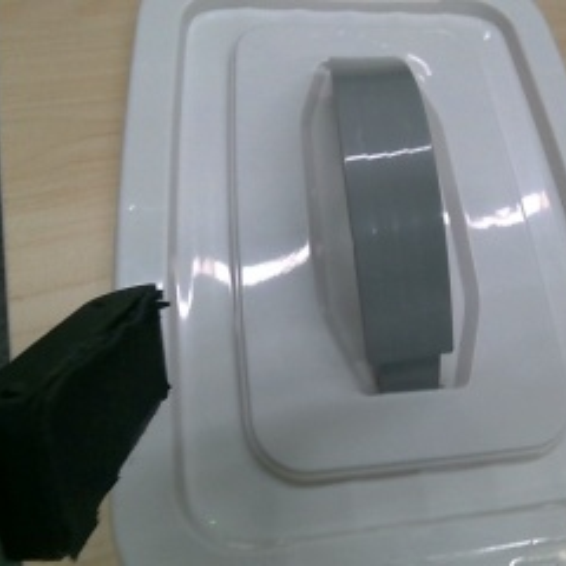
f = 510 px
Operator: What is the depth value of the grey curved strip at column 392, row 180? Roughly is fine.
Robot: That's 13cm.
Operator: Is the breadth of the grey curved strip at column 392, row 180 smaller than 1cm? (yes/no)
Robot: no
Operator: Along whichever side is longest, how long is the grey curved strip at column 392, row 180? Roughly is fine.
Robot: I'd guess 10cm.
